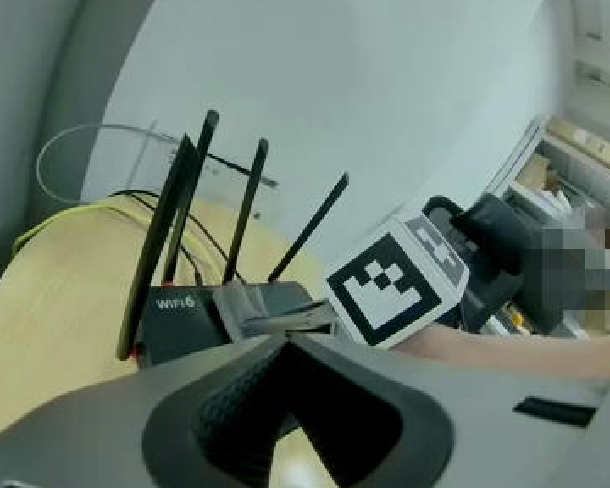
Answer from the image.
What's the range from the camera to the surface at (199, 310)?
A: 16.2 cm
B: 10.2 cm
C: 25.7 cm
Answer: C
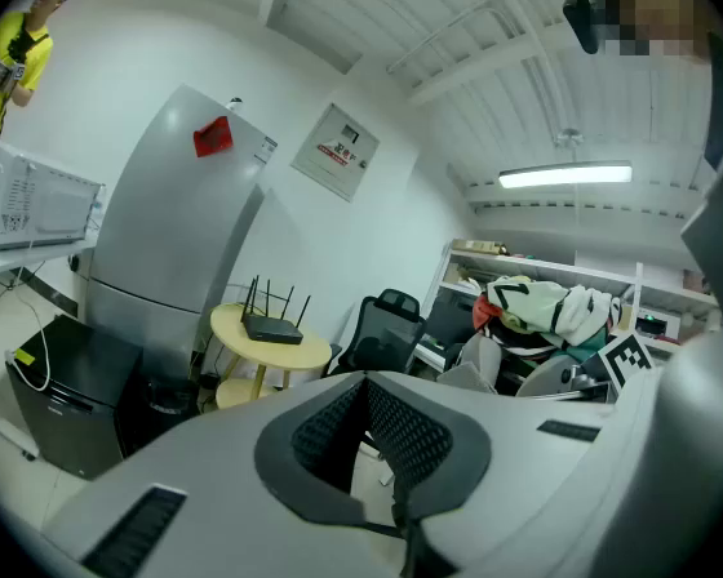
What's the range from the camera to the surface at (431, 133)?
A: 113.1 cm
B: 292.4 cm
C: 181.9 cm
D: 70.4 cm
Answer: C
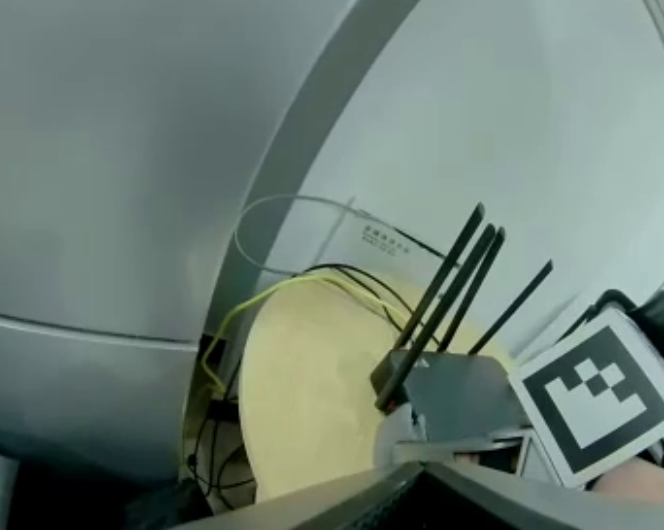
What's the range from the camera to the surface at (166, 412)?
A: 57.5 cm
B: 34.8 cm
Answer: B
